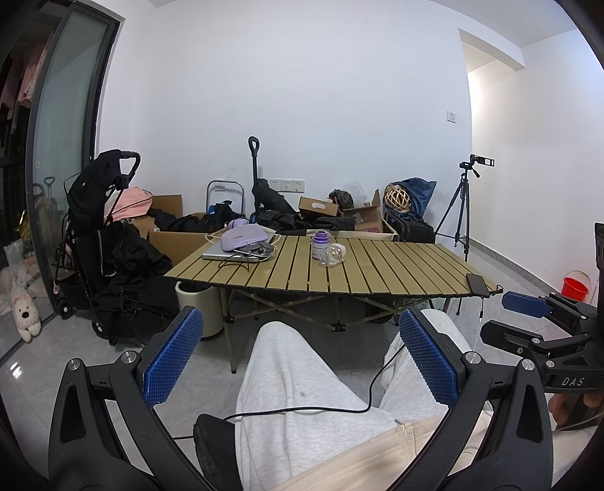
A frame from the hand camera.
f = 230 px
From the camera's point of view, is pixel [385, 157] more than 30 inches away? Answer: yes
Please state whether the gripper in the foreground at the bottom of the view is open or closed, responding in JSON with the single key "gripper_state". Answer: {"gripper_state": "open"}
Can you tell how far the slatted folding table at [378, 272] is from the camera? A rough figure will do. Answer: Maybe 30 inches.
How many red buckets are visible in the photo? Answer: There is one red bucket visible.
What's the depth of the lilac pouch at [245, 238] in this frame? A rough figure will do. Answer: I'd say 34 inches.
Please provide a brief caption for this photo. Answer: Slatted table in a cluttered white-walled room
Camera-to-purple cap at [321, 233] range? A rough figure will do. Answer: I'd estimate 32 inches.
